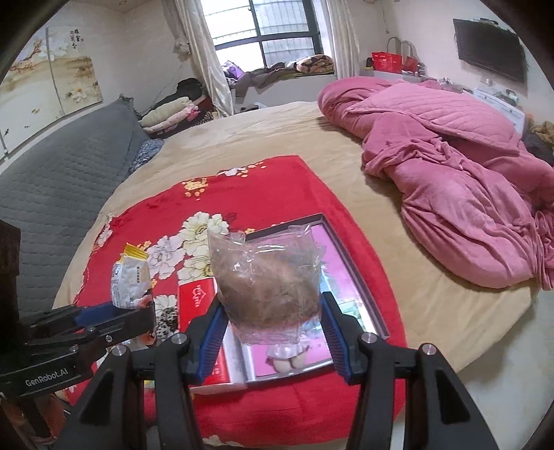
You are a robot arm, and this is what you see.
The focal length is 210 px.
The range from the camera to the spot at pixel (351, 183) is 23 inches.
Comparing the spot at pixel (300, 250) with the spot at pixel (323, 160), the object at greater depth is the spot at pixel (323, 160).
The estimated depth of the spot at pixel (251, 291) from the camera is 3 inches.
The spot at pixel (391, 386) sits 2 inches from the camera.
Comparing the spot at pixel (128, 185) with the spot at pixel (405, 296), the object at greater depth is the spot at pixel (128, 185).
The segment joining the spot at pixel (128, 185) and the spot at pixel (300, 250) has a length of 50 inches.
